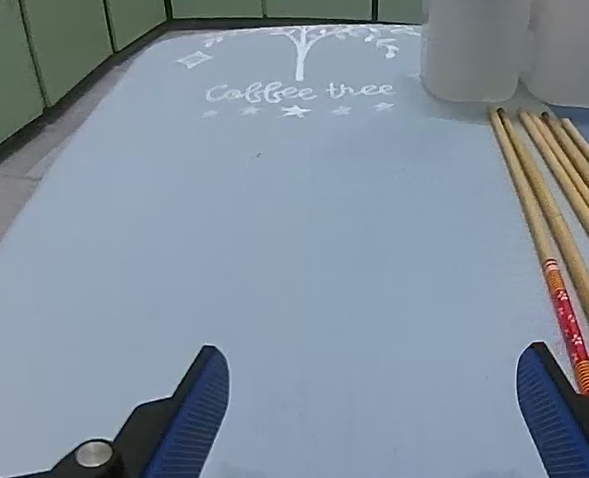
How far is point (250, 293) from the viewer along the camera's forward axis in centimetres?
20.5

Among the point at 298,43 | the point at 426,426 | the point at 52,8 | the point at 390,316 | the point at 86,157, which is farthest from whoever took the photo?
the point at 52,8

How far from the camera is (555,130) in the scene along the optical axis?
11.16 inches

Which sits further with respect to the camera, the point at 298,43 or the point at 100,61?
the point at 100,61

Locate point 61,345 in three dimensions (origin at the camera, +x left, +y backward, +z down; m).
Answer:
(0.097, -0.190, 0.044)

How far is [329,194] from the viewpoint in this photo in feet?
0.821

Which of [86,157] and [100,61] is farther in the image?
[100,61]

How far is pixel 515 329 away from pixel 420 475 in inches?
2.80

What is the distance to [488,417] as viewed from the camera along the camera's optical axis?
15.2 cm

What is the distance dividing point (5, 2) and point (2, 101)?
11.68 inches

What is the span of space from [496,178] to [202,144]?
170mm

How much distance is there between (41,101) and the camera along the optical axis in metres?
1.458

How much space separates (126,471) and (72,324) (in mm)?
140

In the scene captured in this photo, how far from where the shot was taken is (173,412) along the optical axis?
90mm

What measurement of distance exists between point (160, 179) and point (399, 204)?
0.425 feet

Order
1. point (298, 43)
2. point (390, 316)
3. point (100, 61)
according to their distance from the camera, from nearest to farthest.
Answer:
1. point (390, 316)
2. point (298, 43)
3. point (100, 61)

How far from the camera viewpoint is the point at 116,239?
0.237 m

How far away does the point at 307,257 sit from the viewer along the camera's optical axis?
218 millimetres

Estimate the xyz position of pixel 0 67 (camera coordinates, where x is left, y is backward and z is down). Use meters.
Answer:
(0.892, -1.258, -0.485)

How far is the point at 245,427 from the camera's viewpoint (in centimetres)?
16.0

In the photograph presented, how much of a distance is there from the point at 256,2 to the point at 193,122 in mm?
1877

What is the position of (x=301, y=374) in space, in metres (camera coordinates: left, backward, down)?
(-0.002, -0.174, 0.047)

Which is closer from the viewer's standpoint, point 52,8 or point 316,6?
point 52,8
